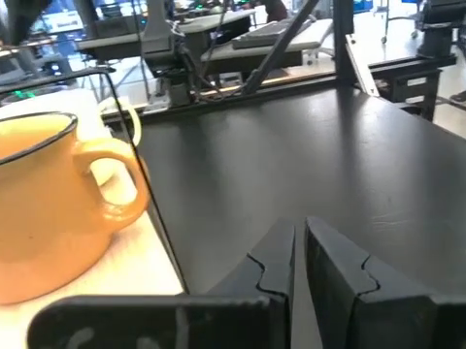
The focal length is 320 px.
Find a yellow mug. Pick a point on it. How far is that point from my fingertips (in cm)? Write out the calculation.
Where the fingertips would meet: pixel (299, 232), depth ~ 11.0 cm
Yellow mug: pixel (38, 219), depth ~ 18.9 cm
Ahead = object depth - fingertip depth = 18.9 - 11.0 = 7.9 cm
Right of the fingertips ~ -15.1 cm
Down from the fingertips ~ 0.6 cm
Total distance = sqrt(ahead**2 + right**2 + down**2) = sqrt(7.9**2 + (-15.1)**2 + 0.6**2) = 17.1 cm
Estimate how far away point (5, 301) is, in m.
0.20
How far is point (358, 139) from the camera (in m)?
0.45
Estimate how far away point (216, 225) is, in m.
0.32
